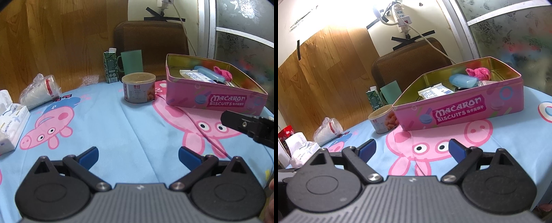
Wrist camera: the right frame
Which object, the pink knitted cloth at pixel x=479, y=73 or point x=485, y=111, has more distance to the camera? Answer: pink knitted cloth at pixel x=479, y=73
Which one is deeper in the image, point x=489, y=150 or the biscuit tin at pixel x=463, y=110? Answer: biscuit tin at pixel x=463, y=110
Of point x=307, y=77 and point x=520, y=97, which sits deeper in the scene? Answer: point x=307, y=77
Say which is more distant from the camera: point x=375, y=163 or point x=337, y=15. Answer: point x=337, y=15
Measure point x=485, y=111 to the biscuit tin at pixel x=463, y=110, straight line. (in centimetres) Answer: 4.4
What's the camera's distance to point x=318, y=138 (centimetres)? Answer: 46.8
